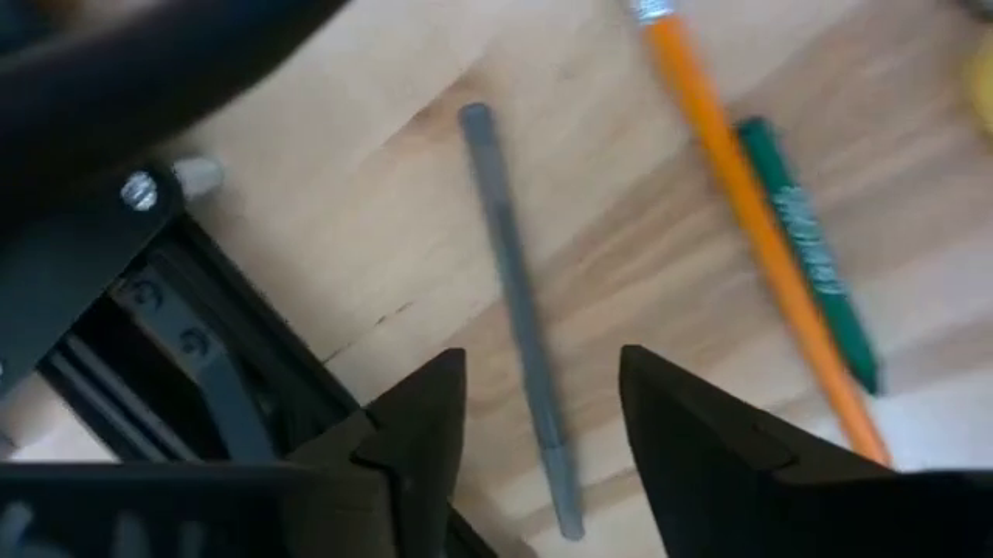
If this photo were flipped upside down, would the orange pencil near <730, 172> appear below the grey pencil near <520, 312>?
yes
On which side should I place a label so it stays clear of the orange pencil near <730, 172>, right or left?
left
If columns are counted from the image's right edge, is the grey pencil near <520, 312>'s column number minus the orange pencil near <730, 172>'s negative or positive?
positive
